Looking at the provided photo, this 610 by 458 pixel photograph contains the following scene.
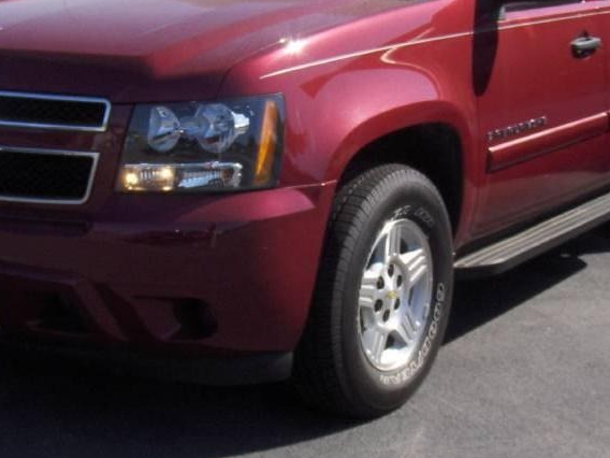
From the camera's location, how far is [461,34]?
441 cm

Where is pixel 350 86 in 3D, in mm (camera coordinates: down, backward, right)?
(-445, -3841, 143)

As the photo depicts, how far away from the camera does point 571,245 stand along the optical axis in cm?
676

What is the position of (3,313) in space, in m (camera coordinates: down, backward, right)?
(0.25, -3.72, -0.91)

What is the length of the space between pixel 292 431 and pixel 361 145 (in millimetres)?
977

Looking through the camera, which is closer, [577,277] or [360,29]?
[360,29]

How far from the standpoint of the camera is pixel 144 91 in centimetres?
351

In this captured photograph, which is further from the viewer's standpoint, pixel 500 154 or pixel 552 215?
pixel 552 215

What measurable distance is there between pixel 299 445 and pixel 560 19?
218 centimetres

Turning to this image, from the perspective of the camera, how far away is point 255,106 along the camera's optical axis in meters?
3.54

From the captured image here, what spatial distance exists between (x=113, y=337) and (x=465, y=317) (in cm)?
215

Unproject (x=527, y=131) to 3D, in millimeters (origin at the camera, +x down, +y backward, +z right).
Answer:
(-384, -4870, 880)

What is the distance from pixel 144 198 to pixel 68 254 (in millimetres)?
268

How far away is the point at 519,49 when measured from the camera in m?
4.78

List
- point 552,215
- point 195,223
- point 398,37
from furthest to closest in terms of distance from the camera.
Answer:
point 552,215 → point 398,37 → point 195,223

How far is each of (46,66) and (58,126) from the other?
7.8 inches

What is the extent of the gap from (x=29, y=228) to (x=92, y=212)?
0.19 metres

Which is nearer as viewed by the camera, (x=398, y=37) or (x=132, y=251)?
(x=132, y=251)

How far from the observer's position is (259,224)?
350 centimetres

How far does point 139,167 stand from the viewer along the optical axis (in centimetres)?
351

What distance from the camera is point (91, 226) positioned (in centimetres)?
350

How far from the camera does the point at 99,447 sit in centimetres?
389

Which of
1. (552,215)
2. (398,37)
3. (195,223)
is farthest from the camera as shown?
(552,215)
